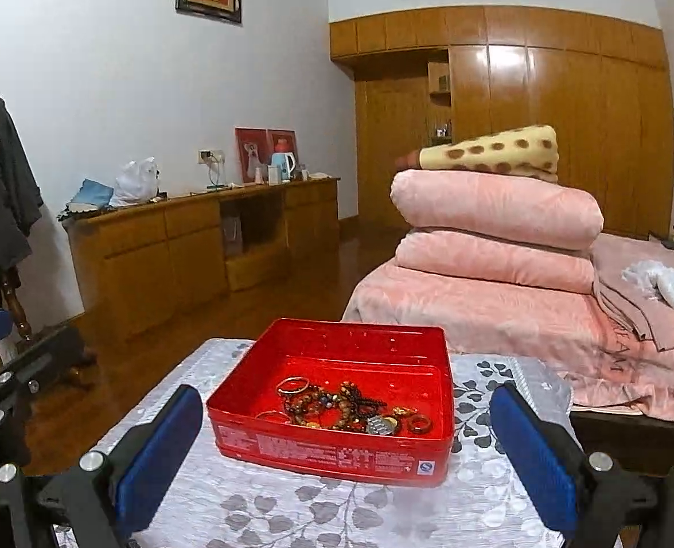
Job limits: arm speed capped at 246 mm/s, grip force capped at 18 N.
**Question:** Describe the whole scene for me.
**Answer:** An open red tin holding beads and bracelets sits on a table with a leaf-patterned cloth, between two blue-padded gripper fingers. Behind it is a bed with pink covers and rolled bedding stacked on top. A long wooden cabinet runs along the left wall, and a big wooden wardrobe fills the back.

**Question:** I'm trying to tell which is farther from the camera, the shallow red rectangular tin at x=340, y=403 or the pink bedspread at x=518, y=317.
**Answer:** the pink bedspread

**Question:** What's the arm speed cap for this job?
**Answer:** The arm speed is capped at 246 mm/s.

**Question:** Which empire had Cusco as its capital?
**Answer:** the Inca Empire

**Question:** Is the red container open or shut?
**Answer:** open, no lid on

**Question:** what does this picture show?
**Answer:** A gripper's view of a bedroom, with a red tin of beaded jewelry on a cloth-covered table in front of a pink bed.

